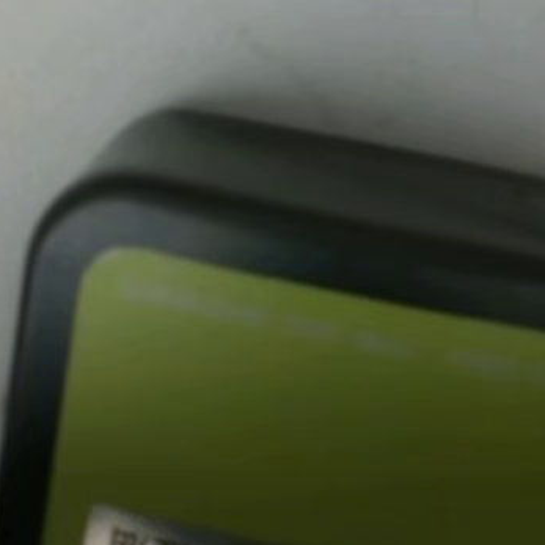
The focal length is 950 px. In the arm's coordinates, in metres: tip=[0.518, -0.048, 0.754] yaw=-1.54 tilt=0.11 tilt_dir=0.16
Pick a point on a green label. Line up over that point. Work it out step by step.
Green label: pixel (288, 415)
Going straight down, the gripper lands at: (292, 479)
Error right in the picture ≈ -0.001 m
Error up in the picture ≈ 0.022 m
Picture right, in the arm's axes = (cos(yaw), sin(yaw)) = (cos(-1.54), sin(-1.54)) = (0.031, -1.000)
Picture up, in the arm's axes = (-sin(yaw), cos(yaw)) = (1.000, 0.031)
Move = error right · picture right + error up · picture up = -0.001 · (0.031, -1.000) + 0.022 · (1.000, 0.031) = (0.022, 0.002) m
Goal = tip + move = (0.518, -0.048) + (0.022, 0.002) = (0.540, -0.046) m
Length of the move = √(0.022² + 0.002²) = 0.022 m
Already lined up (within 0.02 m)? 0.022 ≥ 0.02, so no
